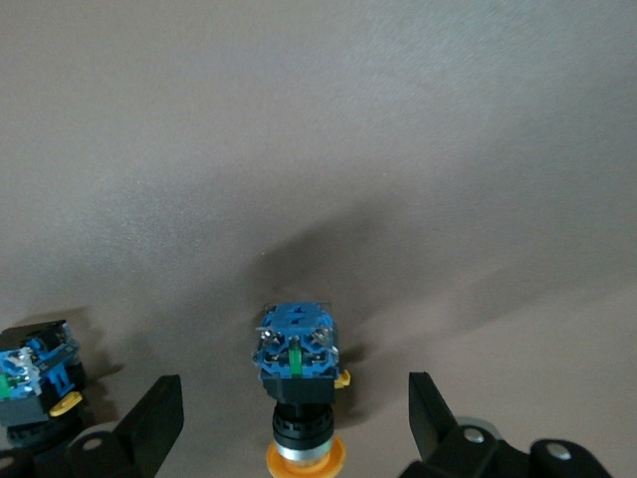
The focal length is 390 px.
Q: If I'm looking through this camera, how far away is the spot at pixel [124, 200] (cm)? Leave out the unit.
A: 17.9
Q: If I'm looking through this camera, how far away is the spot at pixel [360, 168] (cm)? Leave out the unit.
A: 17.1
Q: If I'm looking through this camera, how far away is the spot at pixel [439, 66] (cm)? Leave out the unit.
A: 15.9
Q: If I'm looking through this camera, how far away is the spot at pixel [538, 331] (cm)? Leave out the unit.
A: 18.9
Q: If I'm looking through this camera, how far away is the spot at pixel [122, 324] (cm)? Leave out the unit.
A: 19.6
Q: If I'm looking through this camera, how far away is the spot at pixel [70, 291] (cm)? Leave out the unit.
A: 19.2
